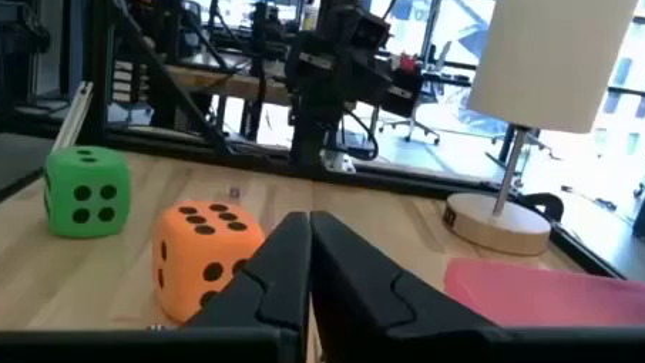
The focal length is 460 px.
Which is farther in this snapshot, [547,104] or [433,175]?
[433,175]

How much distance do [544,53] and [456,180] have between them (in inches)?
12.96

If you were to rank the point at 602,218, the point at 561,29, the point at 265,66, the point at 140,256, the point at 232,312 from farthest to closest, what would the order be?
the point at 602,218, the point at 265,66, the point at 561,29, the point at 140,256, the point at 232,312

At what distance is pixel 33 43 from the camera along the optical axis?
93.3cm

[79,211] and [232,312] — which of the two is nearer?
[232,312]

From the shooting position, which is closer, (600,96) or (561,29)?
(561,29)

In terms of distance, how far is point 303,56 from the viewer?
0.580m

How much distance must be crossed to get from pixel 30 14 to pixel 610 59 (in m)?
1.038

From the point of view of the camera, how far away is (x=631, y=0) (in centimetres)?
54.7

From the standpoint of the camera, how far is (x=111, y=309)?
37.3 centimetres

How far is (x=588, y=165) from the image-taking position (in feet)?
13.665

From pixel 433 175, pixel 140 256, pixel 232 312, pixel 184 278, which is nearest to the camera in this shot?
pixel 232 312

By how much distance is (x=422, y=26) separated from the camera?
4.443m

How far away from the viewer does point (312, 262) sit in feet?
0.296

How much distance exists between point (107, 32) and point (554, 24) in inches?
24.29

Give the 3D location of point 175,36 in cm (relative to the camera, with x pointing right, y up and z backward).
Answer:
(-72.5, 71.6, -221.5)

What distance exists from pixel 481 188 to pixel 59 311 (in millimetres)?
690

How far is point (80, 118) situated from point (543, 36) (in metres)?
0.645

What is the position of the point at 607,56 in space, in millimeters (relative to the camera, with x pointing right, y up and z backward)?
(329, 146, -568)

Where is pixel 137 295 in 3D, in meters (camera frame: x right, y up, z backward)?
(-0.162, -0.100, -0.398)

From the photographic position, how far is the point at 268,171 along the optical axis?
2.530ft

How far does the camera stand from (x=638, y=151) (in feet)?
13.169

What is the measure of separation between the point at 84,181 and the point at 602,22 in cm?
59.1
